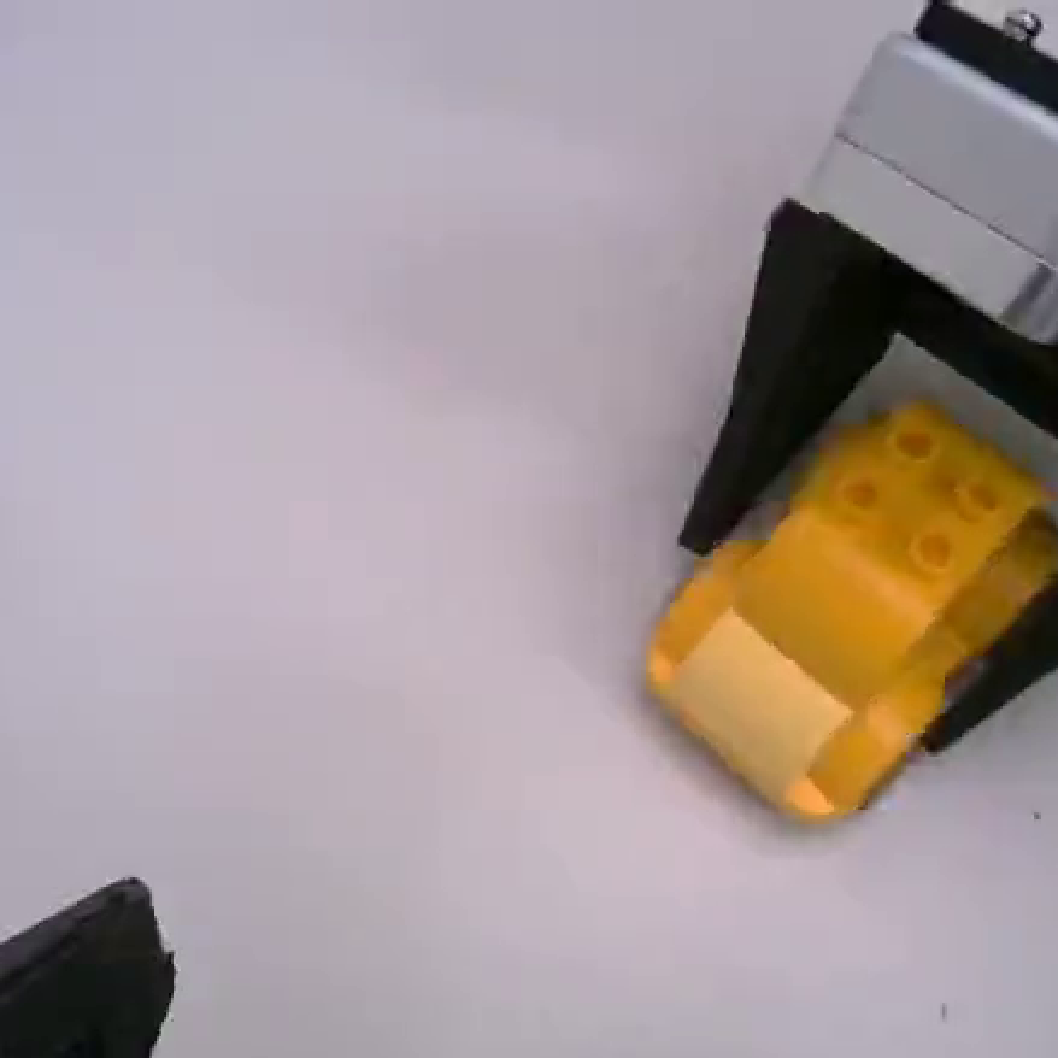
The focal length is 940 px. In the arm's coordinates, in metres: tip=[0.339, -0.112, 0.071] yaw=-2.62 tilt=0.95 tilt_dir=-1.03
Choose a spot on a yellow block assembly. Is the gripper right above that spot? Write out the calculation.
Yellow block assembly: pixel (876, 582)
Spot straight below the gripper: (640, 1007)
Error right in the image ≈ 0.048 m
Error up in the image ≈ 0.074 m
Image right, in the arm's axes = (cos(yaw), sin(yaw)) = (cos(-2.62), sin(-2.62)) = (-0.867, -0.498)
Image up, in the arm's axes = (-sin(yaw), cos(yaw)) = (0.498, -0.867)
Move = error right × image right + error up × image up = 0.048 × (-0.867, -0.498) + 0.074 × (0.498, -0.867) = (-0.005, -0.088) m
New position = tip + move = (0.339, -0.112) + (-0.005, -0.088) = (0.334, -0.200) m
Distance to move = √((-0.005)² + (-0.088)²) = 0.088 m
Lined up (within 0.02 m)? 0.088 ≥ 0.02, so no
